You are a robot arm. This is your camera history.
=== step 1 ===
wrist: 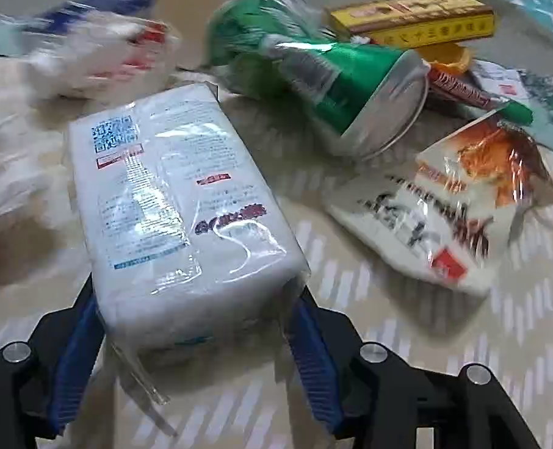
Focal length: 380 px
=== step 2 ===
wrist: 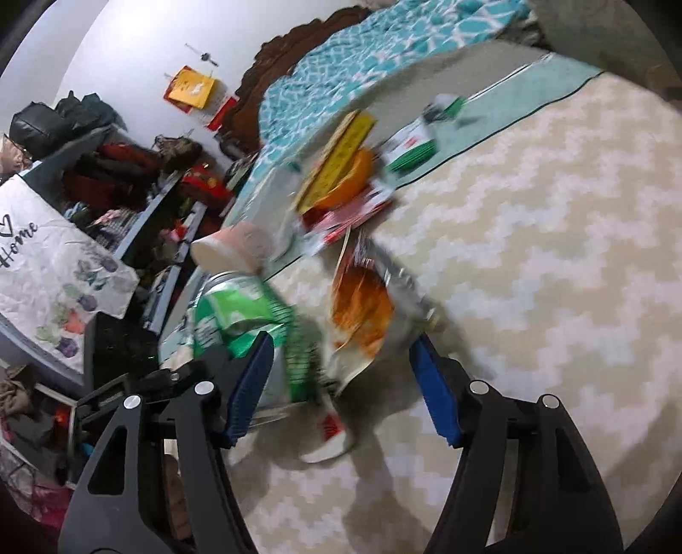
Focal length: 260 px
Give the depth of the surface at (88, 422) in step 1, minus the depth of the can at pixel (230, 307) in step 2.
-4.6cm

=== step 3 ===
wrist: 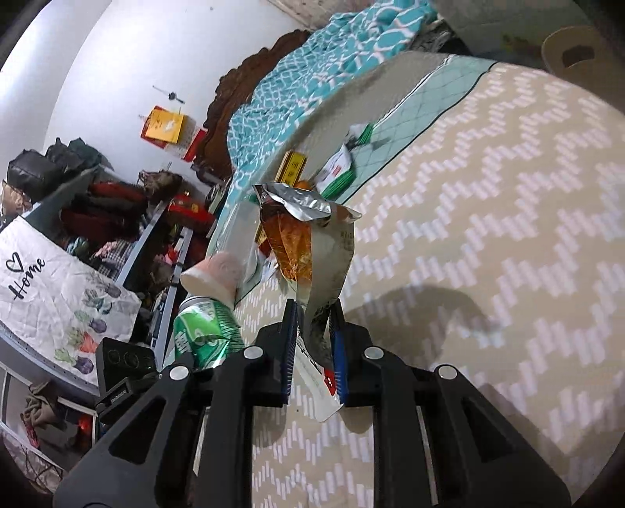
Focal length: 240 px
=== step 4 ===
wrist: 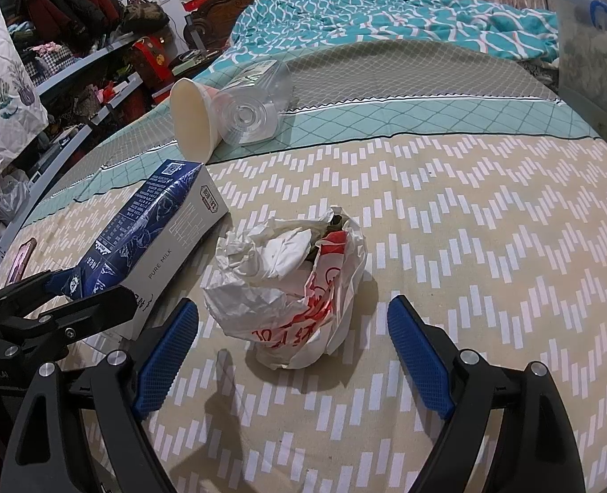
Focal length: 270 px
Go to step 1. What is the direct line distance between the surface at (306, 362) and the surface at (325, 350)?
1.1cm

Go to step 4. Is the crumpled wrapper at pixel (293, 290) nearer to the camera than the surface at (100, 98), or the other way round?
The crumpled wrapper at pixel (293, 290)

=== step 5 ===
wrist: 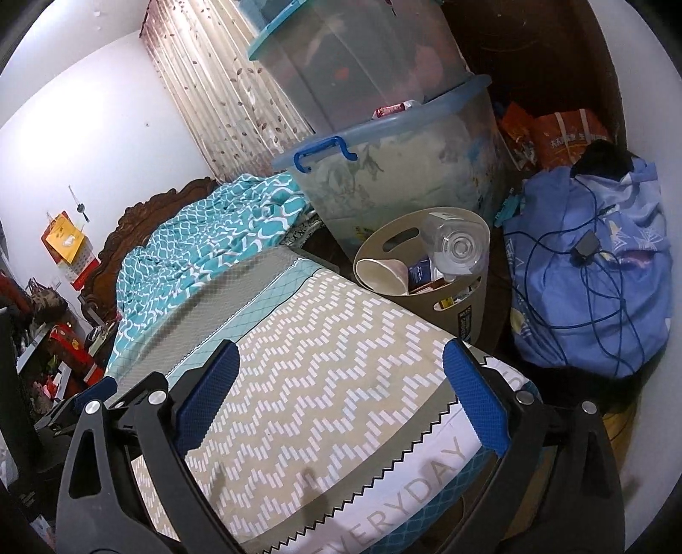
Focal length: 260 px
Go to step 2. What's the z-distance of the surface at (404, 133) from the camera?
23.5cm

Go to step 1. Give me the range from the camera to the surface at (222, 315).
10.1cm

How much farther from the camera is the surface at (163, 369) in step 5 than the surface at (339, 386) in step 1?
34.3cm

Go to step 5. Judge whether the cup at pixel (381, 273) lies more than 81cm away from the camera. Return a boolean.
False

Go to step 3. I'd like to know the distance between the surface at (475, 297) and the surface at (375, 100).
30.0cm

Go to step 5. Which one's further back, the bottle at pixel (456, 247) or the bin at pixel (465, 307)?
The bin

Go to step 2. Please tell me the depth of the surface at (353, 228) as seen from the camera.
19.6cm

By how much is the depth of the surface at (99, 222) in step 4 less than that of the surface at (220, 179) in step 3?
191.9cm

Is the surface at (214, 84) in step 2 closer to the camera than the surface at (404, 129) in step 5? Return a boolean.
False

